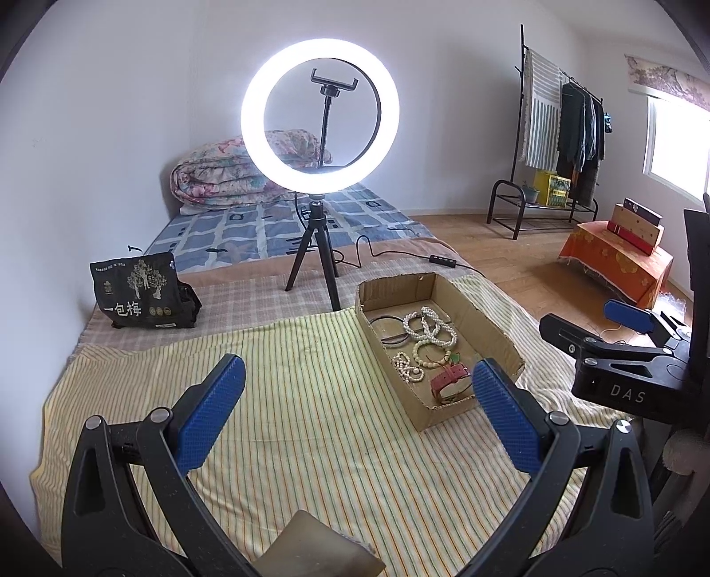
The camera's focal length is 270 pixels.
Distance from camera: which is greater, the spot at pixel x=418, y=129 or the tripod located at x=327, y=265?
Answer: Farther: the spot at pixel x=418, y=129
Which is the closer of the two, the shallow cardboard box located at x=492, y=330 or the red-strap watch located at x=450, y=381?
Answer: It's the red-strap watch.
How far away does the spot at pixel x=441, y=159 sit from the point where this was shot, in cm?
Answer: The depth is 182.3 cm.
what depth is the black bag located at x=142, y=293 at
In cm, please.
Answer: Depth: 38.7 cm.
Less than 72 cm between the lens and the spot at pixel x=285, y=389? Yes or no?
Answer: Yes.
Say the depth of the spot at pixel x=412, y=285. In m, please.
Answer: The depth is 0.498 m.
